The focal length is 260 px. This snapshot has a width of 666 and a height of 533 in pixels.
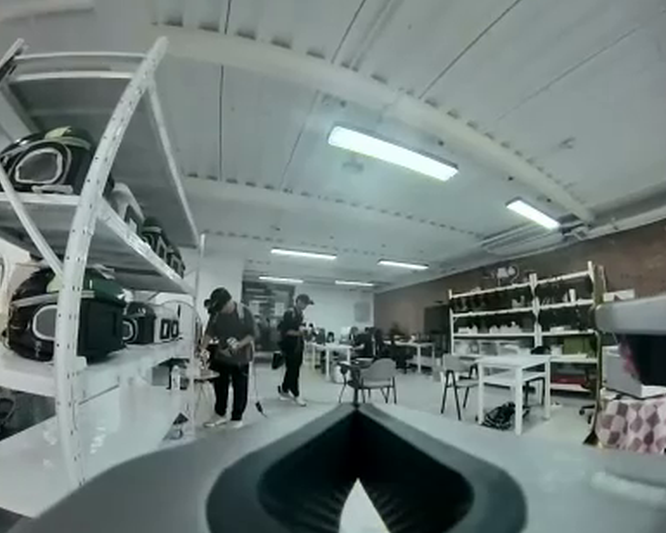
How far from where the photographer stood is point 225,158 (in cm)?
261.0

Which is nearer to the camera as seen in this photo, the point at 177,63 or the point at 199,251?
the point at 177,63

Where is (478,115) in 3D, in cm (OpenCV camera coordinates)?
(120.0, -129.0, 184.4)

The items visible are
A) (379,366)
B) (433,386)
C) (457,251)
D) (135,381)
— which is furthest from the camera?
(457,251)

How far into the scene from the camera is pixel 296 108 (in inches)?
77.27

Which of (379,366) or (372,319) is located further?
(372,319)

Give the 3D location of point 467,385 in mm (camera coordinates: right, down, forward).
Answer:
(1670, 1482, 2840)

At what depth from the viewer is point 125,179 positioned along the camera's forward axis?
1.090 metres

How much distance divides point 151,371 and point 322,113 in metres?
2.692

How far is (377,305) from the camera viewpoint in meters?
5.373

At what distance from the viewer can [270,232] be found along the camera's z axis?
15.391 feet

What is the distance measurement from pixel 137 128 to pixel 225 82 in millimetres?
1268

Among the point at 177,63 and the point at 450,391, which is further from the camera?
the point at 450,391

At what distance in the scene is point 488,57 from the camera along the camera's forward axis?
52.05 inches

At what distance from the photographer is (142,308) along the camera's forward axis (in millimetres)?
1270

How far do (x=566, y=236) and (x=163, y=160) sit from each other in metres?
4.965

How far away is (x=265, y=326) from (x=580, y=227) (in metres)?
5.970

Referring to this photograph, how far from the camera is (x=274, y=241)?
503.0cm

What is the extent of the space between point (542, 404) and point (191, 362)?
4216mm

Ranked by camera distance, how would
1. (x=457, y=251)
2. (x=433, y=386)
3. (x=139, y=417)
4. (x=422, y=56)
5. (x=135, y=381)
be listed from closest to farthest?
(x=139, y=417) < (x=422, y=56) < (x=135, y=381) < (x=433, y=386) < (x=457, y=251)

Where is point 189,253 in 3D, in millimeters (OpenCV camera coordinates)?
(-2906, -274, 4988)

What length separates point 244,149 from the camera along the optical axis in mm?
2492

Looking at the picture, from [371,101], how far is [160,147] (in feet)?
4.514
